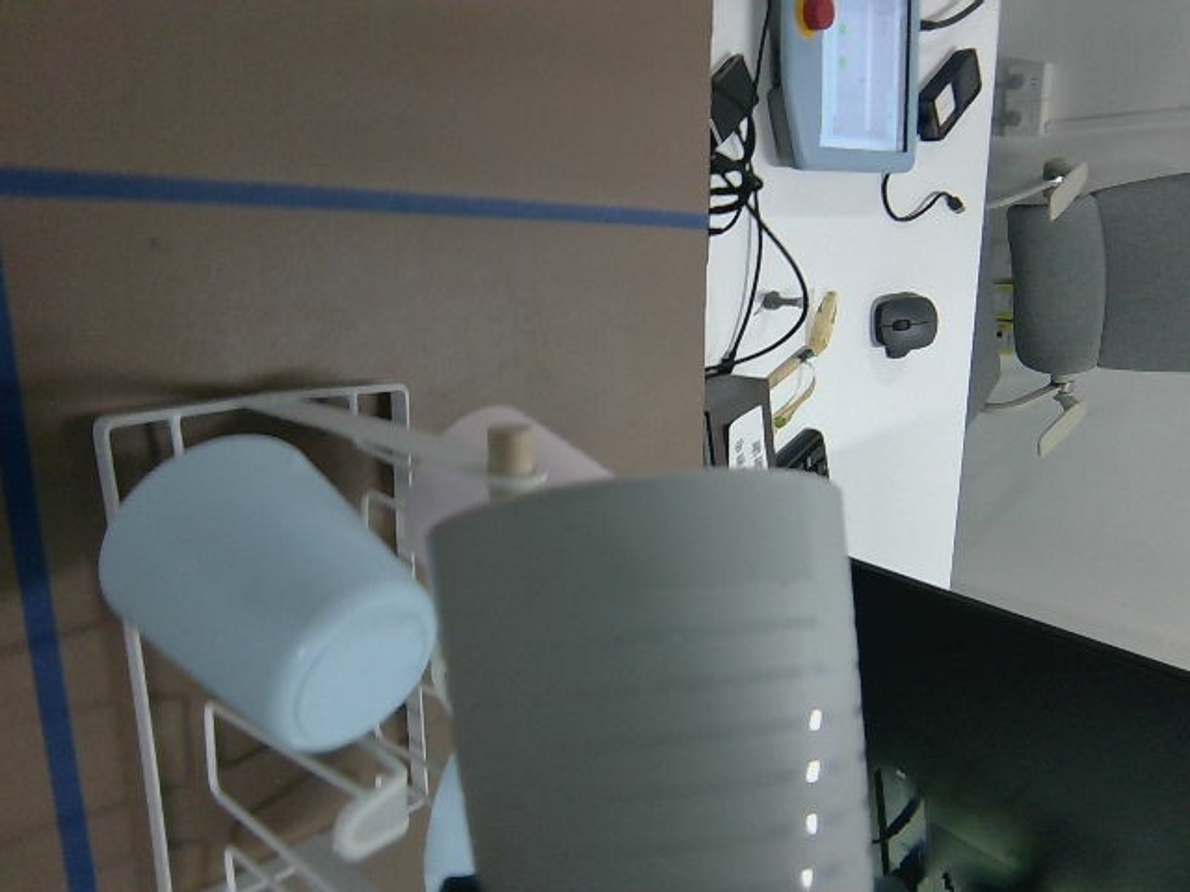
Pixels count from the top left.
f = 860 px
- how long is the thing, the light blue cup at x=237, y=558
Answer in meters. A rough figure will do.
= 0.10
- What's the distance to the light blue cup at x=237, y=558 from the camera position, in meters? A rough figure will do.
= 0.24
